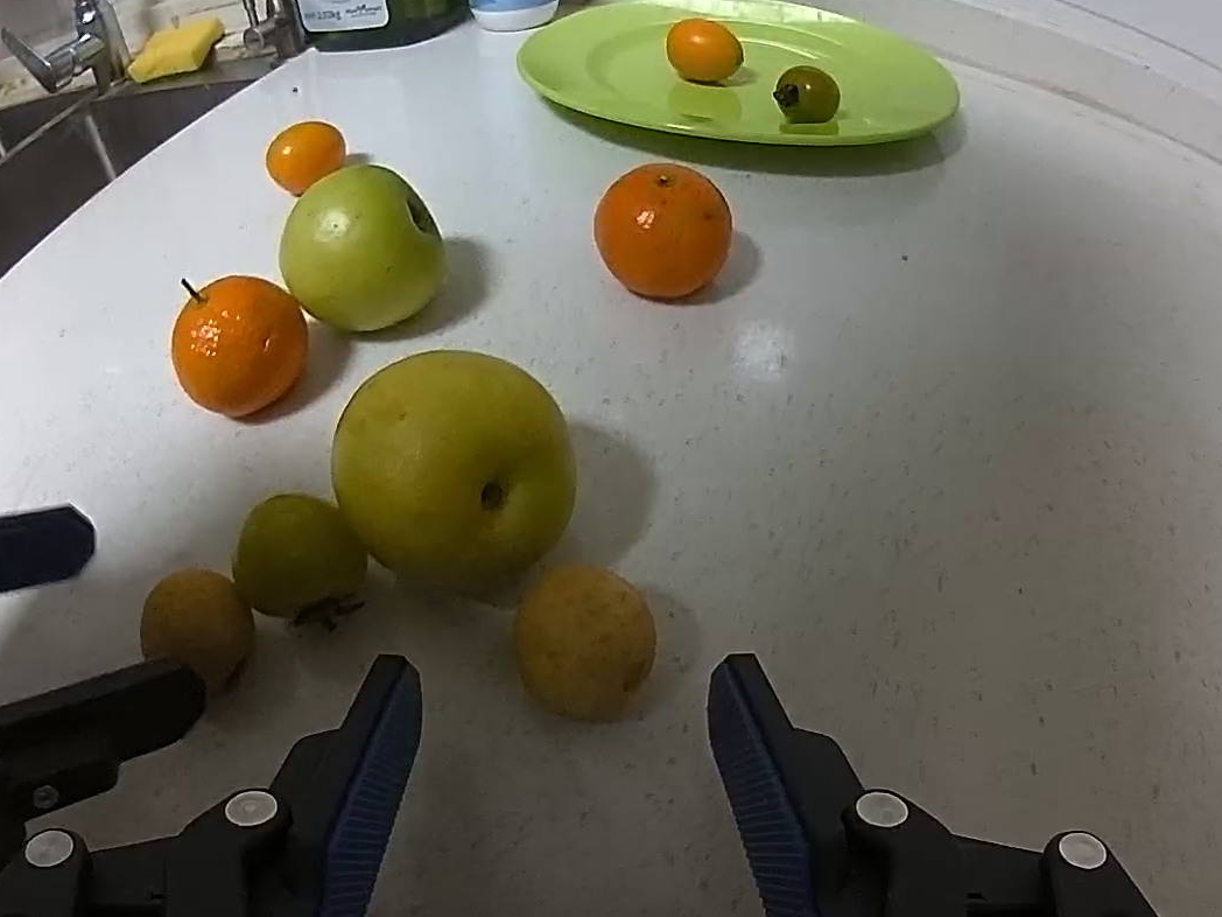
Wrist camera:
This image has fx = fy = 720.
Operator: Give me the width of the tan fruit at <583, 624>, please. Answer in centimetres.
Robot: Something like 2.7 centimeters.
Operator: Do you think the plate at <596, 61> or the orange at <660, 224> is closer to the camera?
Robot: It's the orange.
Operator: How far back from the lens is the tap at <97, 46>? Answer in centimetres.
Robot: I'd say 51.6 centimeters.
